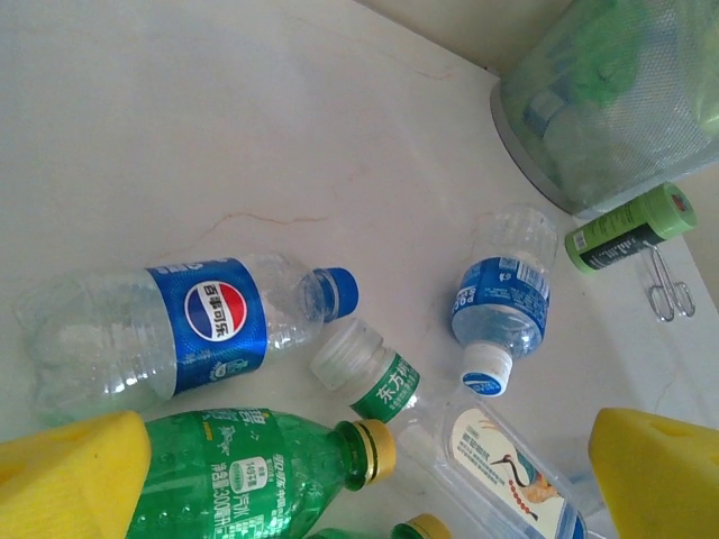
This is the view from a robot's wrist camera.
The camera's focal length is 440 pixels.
If I tell someone to run a cable straight from the camera to one object, which needs less cable, the green bottle near (248, 472) or the smaller blue-labelled bottle near (502, 297)?
A) the smaller blue-labelled bottle
B) the green bottle
B) the green bottle
To slide the green bottle near (248, 472) until it touches the smaller blue-labelled bottle near (502, 297), which way, right or left, must the green bottle near (248, 472) be pushed as seen in the image?
A) right
B) left
A) right
If the smaller blue-labelled bottle near (502, 297) tows the Pepsi bottle near (169, 338) behind it, which way is the pair heading in the image, left or right?
A) right
B) left
A) right
Turn the image upside down: which of the green bottle near (248, 472) or the Pepsi bottle near (169, 338) would now appear higher?
A) the Pepsi bottle
B) the green bottle
B) the green bottle
